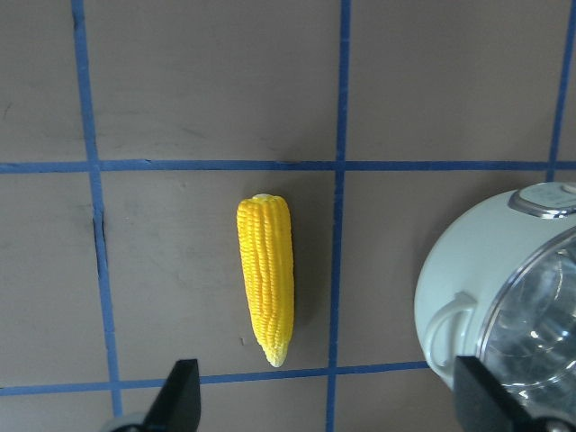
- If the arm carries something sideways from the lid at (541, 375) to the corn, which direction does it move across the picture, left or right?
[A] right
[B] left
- [B]
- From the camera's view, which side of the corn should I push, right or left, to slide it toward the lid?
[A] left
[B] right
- [A]
